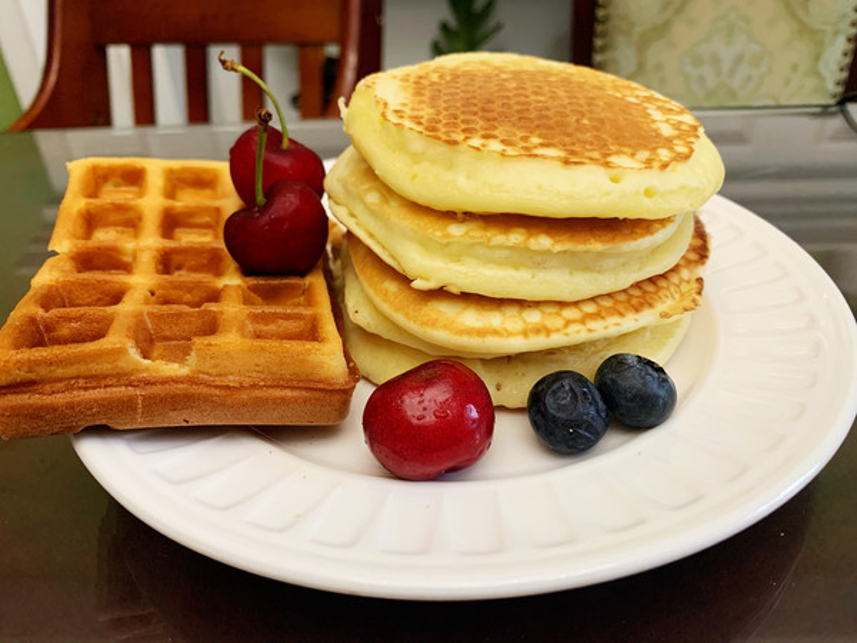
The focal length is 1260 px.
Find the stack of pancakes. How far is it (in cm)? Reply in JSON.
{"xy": [517, 219], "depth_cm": 28.2}
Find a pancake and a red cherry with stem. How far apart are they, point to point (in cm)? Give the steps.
Pancake: pixel (532, 139), depth ~ 28.4 cm
Red cherry with stem: pixel (277, 225), depth ~ 29.8 cm
Gap in the image plane ~ 6.2 cm
Depth gap = 29.8 - 28.4 = 1.4 cm
Straight-line distance = sqrt(gap in the image plane**2 + depth gap**2) = sqrt(6.2**2 + 1.4**2) = 6.4 cm
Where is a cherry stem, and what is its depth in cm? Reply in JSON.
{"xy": [260, 85], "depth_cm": 30.3}
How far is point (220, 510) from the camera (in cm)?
24.7
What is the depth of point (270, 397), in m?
0.270
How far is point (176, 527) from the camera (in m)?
0.241
